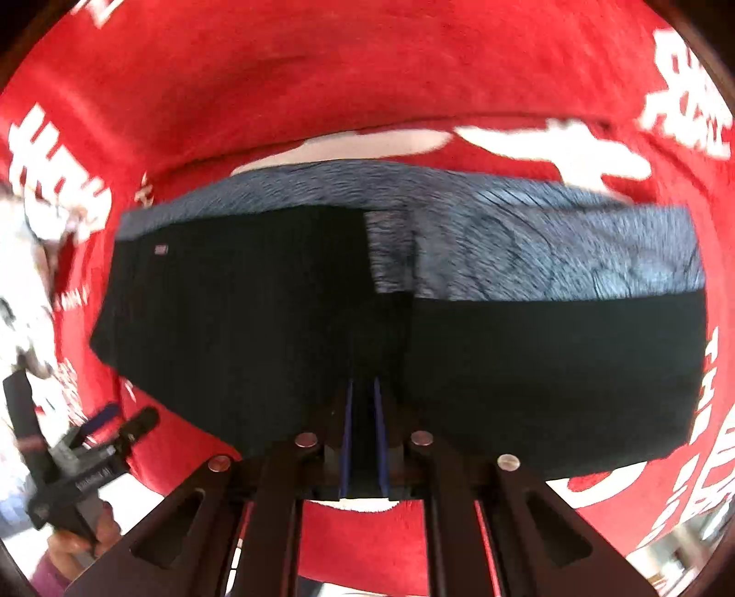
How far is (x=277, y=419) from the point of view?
0.152 meters

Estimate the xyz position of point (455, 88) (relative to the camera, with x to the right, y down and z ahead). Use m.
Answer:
(0.064, -0.152, 0.138)

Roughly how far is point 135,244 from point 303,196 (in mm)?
214

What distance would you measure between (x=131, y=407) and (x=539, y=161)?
46.3cm

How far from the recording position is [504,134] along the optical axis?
0.167 metres

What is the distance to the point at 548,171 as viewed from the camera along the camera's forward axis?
160mm

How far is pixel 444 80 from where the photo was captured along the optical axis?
0.440 ft

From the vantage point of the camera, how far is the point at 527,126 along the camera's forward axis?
0.158m

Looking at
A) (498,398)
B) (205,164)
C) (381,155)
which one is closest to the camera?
(498,398)

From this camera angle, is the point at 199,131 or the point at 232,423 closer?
the point at 232,423

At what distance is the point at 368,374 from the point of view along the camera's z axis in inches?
5.52

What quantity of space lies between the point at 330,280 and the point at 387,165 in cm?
8.1

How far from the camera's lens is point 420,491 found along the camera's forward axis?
0.218 ft

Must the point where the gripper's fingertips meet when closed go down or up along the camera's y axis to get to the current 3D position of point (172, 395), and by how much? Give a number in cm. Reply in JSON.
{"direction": "down", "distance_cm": 3.0}

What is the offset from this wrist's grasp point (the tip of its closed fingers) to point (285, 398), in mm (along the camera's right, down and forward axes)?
(-45, 13, 23)

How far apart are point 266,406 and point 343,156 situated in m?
0.196

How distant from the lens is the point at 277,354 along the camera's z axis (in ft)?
0.519

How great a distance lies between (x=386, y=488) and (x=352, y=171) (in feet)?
0.550

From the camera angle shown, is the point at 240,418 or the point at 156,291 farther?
the point at 156,291

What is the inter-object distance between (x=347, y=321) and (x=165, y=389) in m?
0.167

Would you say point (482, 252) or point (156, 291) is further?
point (156, 291)

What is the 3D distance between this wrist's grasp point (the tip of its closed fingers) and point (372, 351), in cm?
2.1

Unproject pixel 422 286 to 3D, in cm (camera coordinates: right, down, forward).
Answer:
(3.2, -1.3, 14.2)

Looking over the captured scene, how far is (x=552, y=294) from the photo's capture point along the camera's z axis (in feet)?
0.416

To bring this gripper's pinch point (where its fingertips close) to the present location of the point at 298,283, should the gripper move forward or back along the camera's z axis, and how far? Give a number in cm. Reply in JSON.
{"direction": "forward", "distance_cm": 3.1}

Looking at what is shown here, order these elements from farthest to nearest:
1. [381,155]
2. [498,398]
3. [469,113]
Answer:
1. [381,155]
2. [469,113]
3. [498,398]

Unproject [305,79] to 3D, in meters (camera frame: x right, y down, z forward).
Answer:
(-0.040, -0.170, 0.151)
